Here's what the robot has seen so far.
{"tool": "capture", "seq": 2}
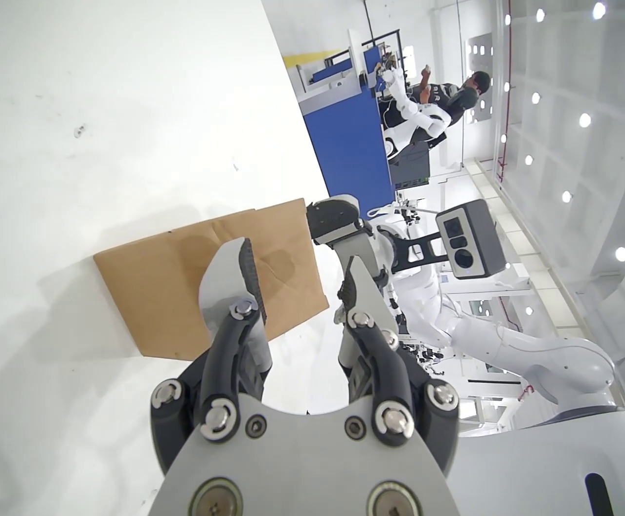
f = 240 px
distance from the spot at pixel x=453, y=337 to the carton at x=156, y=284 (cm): 51.7
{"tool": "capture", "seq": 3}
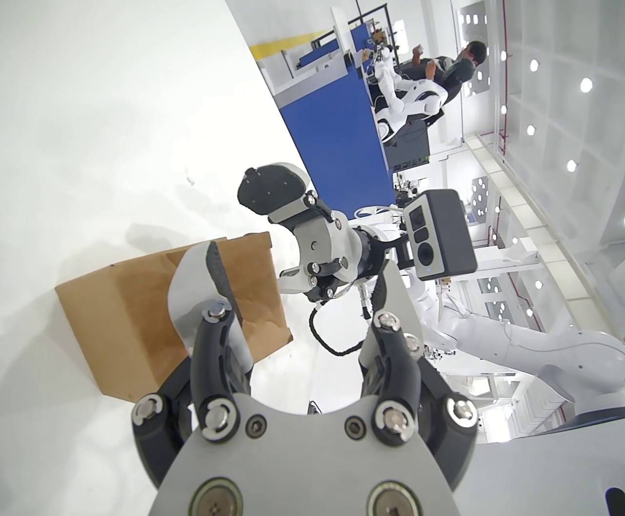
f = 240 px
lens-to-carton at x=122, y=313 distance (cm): 10.8
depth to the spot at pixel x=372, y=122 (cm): 90.1
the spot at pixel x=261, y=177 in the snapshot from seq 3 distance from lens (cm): 18.1
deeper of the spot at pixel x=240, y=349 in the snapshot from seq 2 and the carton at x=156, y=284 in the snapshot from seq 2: carton at x=156, y=284 in the snapshot from seq 2
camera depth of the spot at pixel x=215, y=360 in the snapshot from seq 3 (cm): 6.9
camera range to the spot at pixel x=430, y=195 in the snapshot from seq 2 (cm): 660.2
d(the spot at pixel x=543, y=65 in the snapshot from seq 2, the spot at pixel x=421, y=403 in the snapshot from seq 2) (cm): 671.4
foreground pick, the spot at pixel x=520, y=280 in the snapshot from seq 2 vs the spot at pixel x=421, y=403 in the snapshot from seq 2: spot at pixel x=421, y=403 in the snapshot from seq 2
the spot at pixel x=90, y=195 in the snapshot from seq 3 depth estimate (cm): 15.7
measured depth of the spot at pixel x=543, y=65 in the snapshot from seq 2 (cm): 392.6
